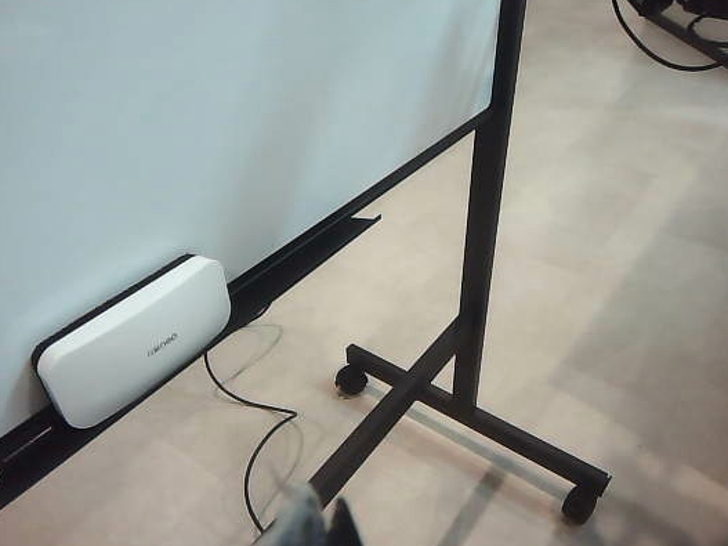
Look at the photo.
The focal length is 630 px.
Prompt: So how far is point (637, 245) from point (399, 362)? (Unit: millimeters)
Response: 754 millimeters

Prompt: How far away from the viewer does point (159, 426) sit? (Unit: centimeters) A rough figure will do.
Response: 125 centimeters

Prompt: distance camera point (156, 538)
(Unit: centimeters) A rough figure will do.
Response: 106 centimeters

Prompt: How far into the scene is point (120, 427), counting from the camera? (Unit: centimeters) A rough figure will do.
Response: 125 centimeters

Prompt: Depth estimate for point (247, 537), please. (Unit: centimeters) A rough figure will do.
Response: 105 centimeters

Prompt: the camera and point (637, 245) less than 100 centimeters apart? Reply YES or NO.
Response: NO

